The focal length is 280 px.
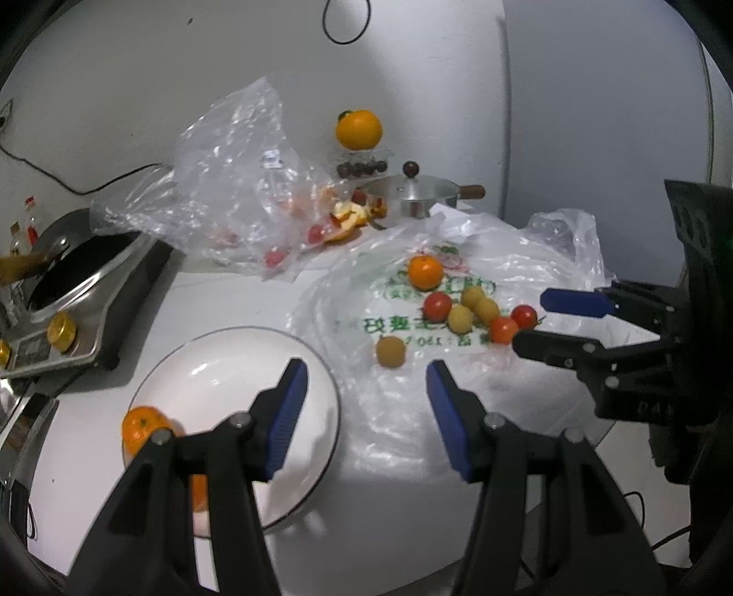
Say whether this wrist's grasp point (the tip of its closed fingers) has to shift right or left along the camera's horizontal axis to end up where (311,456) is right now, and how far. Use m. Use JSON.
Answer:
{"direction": "left", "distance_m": 0.033}

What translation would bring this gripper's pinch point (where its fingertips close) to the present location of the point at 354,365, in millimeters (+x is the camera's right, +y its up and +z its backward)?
(-6, -15, -66)

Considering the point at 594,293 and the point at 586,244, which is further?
the point at 586,244

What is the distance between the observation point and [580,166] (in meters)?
0.388

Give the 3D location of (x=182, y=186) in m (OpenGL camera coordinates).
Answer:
(-0.225, 0.136, -0.276)

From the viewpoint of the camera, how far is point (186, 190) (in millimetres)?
281

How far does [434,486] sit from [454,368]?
103mm

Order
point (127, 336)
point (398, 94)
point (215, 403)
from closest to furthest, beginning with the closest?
point (215, 403)
point (127, 336)
point (398, 94)

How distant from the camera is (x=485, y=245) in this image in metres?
0.303

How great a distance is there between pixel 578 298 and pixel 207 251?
43.9 cm

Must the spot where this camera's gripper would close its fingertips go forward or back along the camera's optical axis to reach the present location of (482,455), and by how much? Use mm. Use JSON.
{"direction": "back", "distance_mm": 67}

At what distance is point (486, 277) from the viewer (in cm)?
30.7

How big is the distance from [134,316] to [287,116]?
1.689ft

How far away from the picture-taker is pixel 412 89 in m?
0.578

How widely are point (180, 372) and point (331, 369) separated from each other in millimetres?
141

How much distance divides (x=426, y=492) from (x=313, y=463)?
7.2 cm

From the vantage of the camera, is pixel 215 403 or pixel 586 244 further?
pixel 586 244

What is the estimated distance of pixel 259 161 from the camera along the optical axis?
33.9 centimetres

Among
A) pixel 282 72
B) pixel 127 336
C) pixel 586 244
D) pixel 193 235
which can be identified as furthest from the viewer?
pixel 282 72

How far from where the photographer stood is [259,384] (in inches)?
8.31

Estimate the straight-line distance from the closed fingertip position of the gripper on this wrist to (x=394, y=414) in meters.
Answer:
0.077

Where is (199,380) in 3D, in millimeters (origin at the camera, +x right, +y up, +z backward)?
(-144, -74, -209)

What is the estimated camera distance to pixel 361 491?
14.4 cm

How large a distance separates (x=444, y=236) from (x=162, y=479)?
312 millimetres

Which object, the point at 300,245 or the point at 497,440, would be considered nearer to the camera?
the point at 497,440

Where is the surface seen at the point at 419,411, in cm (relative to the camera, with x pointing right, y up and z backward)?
(4.0, -8.3, -18.8)

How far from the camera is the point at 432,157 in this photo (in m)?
0.707
